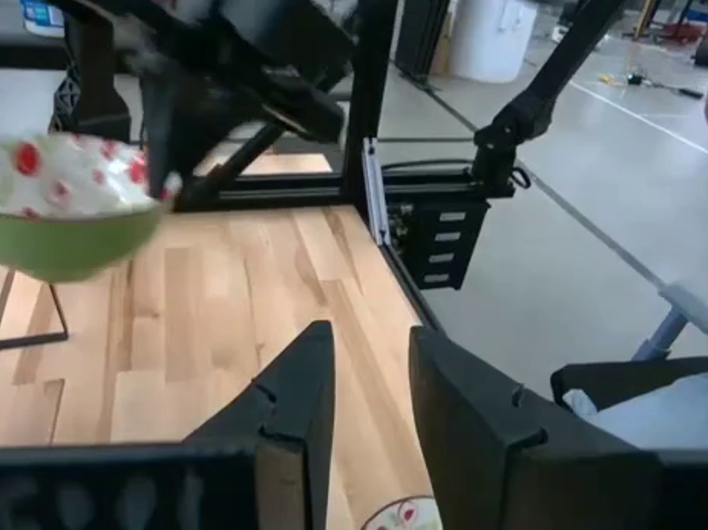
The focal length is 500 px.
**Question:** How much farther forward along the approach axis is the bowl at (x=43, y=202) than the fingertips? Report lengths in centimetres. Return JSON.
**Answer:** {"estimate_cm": 19.0}

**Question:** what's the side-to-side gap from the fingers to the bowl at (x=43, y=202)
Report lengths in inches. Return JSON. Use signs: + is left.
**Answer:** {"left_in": 7.2}

